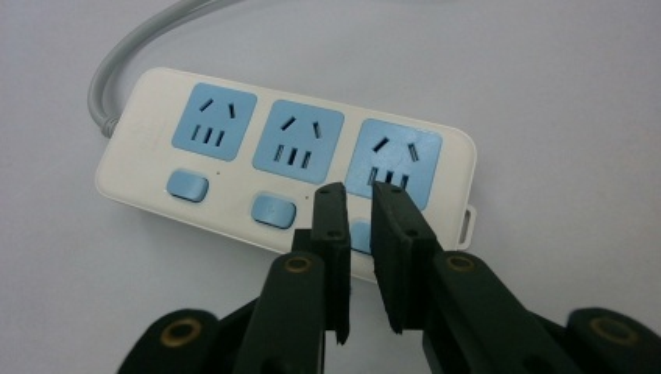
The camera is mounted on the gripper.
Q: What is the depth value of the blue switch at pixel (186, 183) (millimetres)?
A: 150 mm
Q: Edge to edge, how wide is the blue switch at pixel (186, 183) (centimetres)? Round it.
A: 1 cm
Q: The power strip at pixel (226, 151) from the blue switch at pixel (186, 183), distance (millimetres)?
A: 23 mm
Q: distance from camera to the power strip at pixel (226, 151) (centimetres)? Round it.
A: 15 cm
